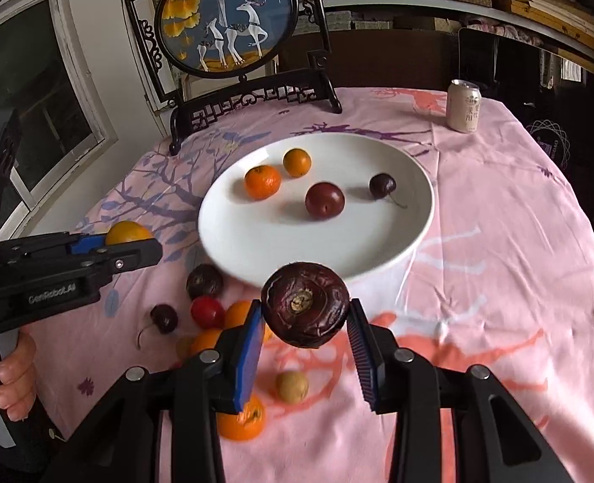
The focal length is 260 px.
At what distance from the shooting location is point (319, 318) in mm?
107

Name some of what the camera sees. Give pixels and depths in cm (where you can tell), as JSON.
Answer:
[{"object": "pale tan fruit", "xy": [291, 386], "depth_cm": 15.8}, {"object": "red round fruit", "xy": [206, 311], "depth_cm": 20.8}, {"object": "wrinkled dark purple fruit", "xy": [305, 311], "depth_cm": 11.0}, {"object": "dark cherry", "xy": [382, 186], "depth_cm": 26.4}, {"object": "round deer-painted screen", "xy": [226, 19]}, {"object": "dark red plum", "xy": [325, 200], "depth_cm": 25.3}]

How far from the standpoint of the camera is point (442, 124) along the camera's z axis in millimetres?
395

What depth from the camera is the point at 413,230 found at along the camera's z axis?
0.219 m

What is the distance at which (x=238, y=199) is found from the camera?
1.060 feet

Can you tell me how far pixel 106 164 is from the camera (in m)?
1.041

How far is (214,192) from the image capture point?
1.002 feet

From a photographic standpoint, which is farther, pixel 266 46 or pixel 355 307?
pixel 266 46

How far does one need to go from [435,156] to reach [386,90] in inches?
13.91

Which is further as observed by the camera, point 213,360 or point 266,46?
point 266,46

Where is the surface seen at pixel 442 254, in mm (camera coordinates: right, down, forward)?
(138, 13, 220)

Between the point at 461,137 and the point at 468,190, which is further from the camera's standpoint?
the point at 461,137

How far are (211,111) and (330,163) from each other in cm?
37.6

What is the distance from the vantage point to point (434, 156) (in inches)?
12.39

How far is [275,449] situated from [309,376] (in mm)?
64

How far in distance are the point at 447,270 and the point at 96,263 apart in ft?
0.863

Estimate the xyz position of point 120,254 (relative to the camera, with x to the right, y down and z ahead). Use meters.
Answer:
(-0.104, 0.008, 0.128)

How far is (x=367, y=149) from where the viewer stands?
0.325 m
